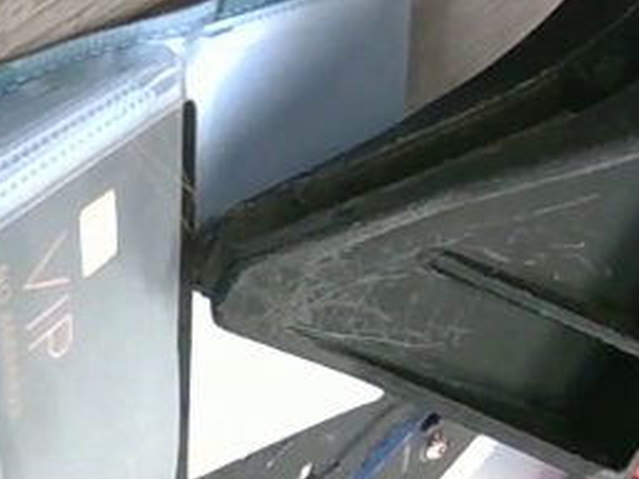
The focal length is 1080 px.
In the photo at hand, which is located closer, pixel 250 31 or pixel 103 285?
pixel 103 285

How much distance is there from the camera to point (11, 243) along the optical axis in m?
0.135

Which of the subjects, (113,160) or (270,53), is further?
(270,53)

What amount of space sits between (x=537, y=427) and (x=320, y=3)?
8.6cm

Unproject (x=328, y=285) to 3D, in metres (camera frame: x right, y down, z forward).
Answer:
(0.001, 0.008, 0.179)

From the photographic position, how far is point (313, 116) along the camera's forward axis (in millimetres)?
216

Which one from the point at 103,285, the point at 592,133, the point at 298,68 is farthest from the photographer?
the point at 298,68

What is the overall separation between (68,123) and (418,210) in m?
0.060

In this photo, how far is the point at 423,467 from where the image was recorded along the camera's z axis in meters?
0.361

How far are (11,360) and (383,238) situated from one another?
0.065 metres

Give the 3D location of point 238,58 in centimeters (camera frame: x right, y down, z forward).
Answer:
(-1.5, -3.1, 19.1)

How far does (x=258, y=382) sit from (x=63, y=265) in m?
0.080

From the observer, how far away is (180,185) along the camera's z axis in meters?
0.172

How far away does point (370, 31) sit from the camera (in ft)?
0.737

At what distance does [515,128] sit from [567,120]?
1.7 cm

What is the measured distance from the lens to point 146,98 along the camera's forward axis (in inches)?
6.20

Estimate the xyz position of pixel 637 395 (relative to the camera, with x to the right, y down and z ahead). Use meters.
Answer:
(0.054, 0.027, 0.198)

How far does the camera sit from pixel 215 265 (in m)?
0.180

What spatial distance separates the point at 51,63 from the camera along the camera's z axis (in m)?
0.160

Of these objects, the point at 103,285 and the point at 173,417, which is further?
the point at 173,417

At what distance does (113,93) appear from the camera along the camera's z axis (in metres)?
0.154

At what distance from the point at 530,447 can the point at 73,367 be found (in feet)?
0.282

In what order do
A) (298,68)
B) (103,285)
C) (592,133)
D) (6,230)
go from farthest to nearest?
(298,68), (592,133), (103,285), (6,230)
